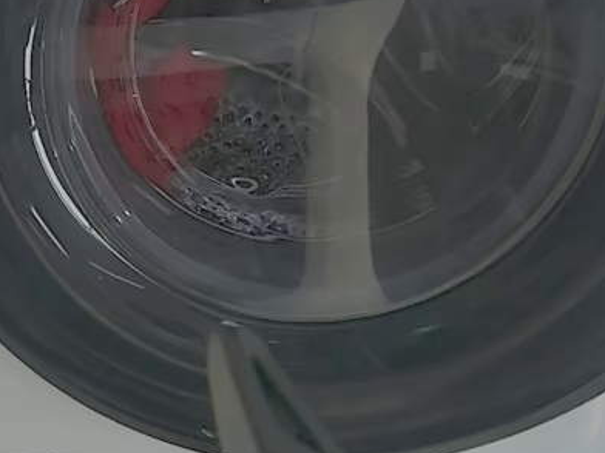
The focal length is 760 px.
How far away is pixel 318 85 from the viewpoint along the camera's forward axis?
474 mm

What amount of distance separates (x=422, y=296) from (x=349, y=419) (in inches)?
3.35

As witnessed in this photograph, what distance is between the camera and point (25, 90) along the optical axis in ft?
1.377

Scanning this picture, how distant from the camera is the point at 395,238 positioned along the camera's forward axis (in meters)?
0.487

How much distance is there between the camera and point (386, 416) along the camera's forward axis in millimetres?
472

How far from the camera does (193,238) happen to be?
486 mm

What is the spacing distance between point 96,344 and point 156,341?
0.038m

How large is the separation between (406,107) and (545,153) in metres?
0.076

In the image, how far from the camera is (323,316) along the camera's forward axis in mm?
488

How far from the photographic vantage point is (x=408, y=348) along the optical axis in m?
0.474

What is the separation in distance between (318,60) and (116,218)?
0.152 metres

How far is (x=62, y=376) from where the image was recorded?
0.443 m

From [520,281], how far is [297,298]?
12.4cm

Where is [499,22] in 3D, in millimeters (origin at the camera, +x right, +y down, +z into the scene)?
(99, -106, 446)

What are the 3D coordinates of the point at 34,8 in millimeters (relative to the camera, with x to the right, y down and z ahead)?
(-146, -124, 408)

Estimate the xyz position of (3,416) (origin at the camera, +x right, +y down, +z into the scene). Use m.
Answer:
(-0.207, 0.137, 0.497)

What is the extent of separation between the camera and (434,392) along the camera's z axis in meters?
0.470
